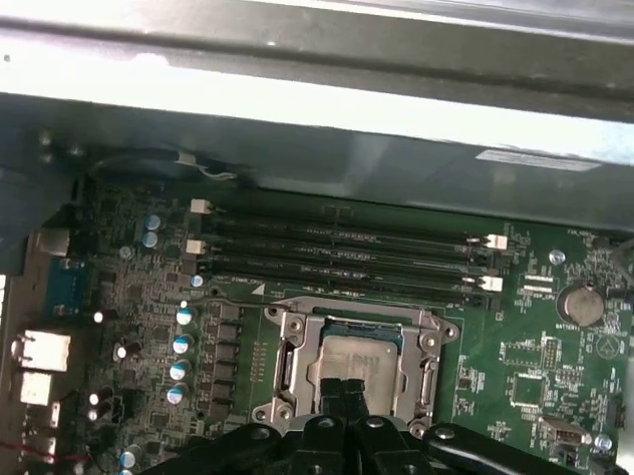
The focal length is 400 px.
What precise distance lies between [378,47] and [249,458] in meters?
0.09

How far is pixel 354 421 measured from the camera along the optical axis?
11.7 centimetres

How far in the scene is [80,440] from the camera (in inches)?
8.09

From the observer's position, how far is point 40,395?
0.18 meters

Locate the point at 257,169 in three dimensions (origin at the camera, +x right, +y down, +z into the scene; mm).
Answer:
(-28, -31, 186)

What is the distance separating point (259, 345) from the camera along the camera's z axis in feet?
0.69

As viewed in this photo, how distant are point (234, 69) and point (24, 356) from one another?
18.8 cm

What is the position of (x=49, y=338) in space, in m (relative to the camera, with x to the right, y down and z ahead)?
(-0.124, 0.047, 0.181)

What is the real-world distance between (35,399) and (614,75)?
0.24 meters

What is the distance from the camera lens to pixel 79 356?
0.19 meters

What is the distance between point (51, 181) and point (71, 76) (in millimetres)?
114

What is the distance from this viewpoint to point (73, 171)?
6.60 inches

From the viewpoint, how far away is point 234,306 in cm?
20.7

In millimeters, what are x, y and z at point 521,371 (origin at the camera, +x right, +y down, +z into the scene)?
(108, 71, 210)

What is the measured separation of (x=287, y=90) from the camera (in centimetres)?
6.3

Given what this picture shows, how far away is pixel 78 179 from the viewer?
6.84 inches

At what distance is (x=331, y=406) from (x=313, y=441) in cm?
3.0

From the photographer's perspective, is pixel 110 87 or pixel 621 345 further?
pixel 621 345

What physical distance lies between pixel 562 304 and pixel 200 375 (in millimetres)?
194

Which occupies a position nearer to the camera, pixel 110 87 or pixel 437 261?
pixel 110 87

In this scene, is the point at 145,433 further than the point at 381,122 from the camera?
Yes
